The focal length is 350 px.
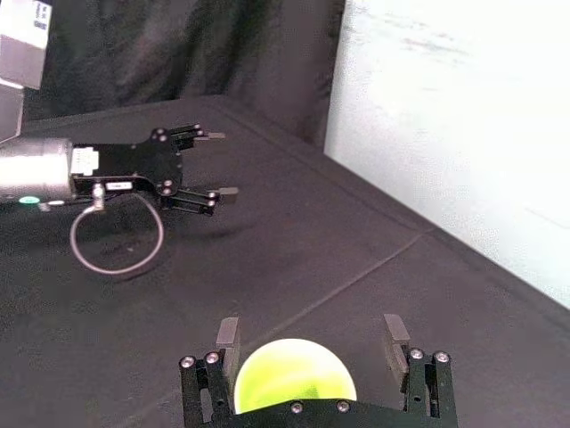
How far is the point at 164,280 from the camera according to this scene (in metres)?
0.368

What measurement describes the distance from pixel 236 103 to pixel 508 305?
0.634 meters

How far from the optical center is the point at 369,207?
0.505 metres

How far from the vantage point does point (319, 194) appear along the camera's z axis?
20.44 inches

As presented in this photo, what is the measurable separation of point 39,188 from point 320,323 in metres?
0.280

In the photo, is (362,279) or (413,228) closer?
(362,279)

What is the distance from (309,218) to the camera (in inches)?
18.66

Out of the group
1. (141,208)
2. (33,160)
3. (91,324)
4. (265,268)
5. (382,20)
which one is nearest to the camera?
(33,160)

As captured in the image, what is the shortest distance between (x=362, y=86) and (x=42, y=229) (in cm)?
72.2

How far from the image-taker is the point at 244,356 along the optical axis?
0.310m

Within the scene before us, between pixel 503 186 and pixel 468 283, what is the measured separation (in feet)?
1.130

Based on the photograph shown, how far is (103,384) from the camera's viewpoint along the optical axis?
27.9 cm

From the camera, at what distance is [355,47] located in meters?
0.823

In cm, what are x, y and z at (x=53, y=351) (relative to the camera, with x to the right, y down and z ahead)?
(-20.0, 11.3, 29.6)

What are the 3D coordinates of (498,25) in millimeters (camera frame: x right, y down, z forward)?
(350, -324, 579)

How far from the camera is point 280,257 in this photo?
410 mm

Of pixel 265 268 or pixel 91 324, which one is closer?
pixel 91 324
